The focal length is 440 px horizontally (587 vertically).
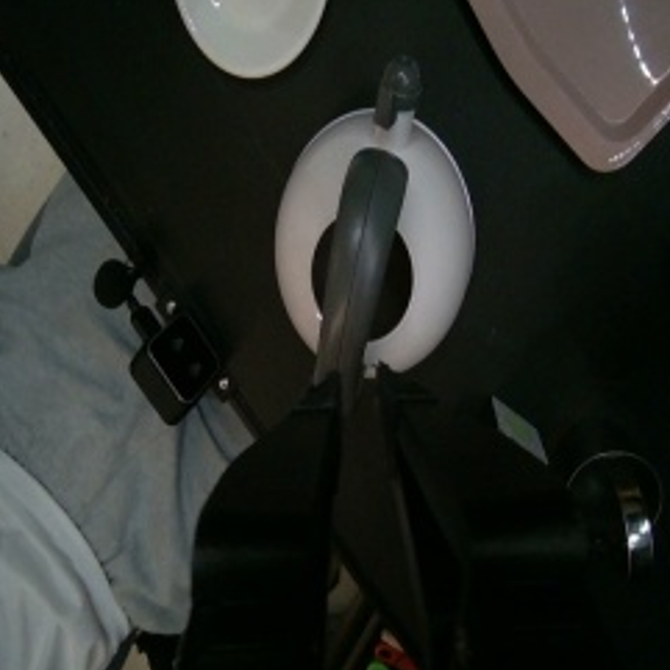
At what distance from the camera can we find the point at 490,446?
3.53 inches

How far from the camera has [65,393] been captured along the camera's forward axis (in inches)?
20.24

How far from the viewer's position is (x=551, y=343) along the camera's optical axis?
0.295m

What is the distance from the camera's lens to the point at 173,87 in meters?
0.300

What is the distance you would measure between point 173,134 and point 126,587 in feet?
1.499

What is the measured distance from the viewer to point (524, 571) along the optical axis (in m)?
0.071

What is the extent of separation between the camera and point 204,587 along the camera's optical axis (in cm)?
7.1

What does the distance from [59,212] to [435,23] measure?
0.444 metres

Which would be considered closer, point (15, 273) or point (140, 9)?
point (140, 9)

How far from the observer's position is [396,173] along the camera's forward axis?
193mm

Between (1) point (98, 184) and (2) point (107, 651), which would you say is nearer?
(1) point (98, 184)

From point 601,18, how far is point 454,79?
3.23 inches

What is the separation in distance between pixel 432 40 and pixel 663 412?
0.789 ft

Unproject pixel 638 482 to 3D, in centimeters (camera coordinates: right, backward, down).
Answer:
(18.7, -26.4, 6.8)

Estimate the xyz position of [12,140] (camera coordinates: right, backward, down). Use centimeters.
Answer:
(-79.0, -106.7, -35.7)

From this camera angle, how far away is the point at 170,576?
544mm

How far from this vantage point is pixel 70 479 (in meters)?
0.526

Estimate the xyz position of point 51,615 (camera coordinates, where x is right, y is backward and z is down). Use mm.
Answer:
(-343, -525, 255)

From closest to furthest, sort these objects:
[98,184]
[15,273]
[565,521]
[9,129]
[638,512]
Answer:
[565,521], [638,512], [98,184], [15,273], [9,129]

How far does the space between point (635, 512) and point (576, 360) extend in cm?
7.9

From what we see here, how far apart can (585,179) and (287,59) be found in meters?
0.193

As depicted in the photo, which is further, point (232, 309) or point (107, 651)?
point (107, 651)

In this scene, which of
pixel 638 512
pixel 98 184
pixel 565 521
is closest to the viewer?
pixel 565 521
